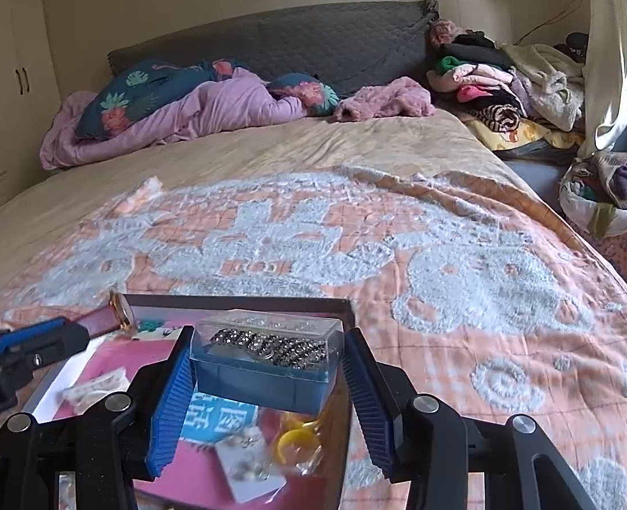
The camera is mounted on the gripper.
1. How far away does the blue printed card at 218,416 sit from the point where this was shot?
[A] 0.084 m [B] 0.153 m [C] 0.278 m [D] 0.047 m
[C]
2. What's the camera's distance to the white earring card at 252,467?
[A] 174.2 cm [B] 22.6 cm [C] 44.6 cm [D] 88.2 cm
[B]
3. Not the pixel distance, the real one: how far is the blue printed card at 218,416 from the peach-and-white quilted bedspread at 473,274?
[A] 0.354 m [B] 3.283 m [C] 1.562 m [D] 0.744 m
[A]
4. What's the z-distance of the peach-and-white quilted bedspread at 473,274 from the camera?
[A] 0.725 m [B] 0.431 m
[B]
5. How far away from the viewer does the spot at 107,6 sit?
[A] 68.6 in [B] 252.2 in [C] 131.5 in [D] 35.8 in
[A]
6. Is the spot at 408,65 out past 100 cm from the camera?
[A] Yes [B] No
[A]
